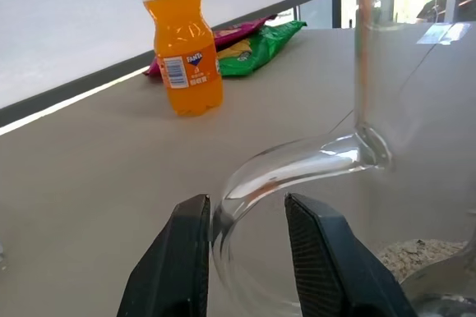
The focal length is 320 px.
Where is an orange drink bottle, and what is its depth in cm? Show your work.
Position in the image: (184, 40)
Endpoints: (154, 51), (213, 38)
Size in the image = √((213 − 154)² + (51 − 38)²) = 60 px
Actual size ≈ 6.7 cm
Distance from the camera = focal length × actual size / size in the image = 320 × 6.7 / 60 = 35.7 cm
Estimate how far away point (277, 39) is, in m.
0.52
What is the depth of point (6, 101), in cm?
58.7
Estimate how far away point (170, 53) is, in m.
0.35
